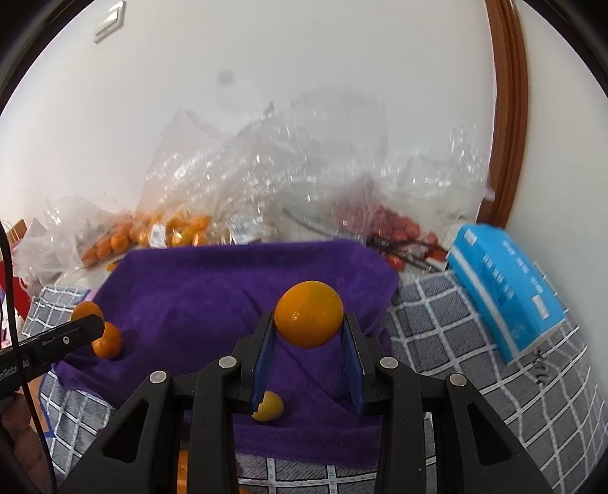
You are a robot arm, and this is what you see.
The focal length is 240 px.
### If a reach ended at the blue tissue pack instead of the orange located at [309, 312], which way must the arm go to fix it, left or right?
Left.

### Poking the blue tissue pack so it moves toward the image's vertical centre line: right or left side?
Right.

### Pulled directly away from the camera, would the blue tissue pack lead the way ahead of the orange located at [309, 312]?
Yes.

